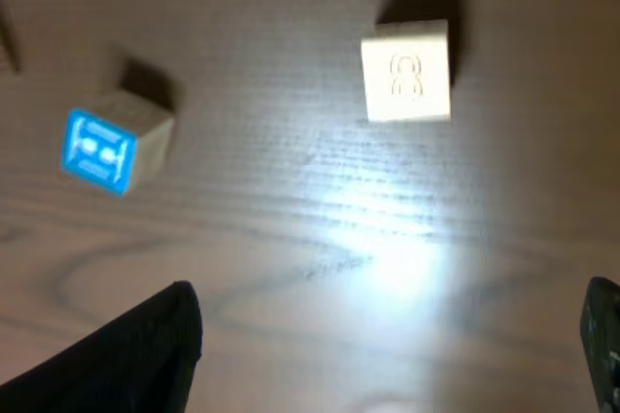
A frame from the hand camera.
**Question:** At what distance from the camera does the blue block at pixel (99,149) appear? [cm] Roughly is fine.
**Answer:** 20 cm from the camera.

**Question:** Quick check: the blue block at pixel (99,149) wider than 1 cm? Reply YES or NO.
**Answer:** YES.

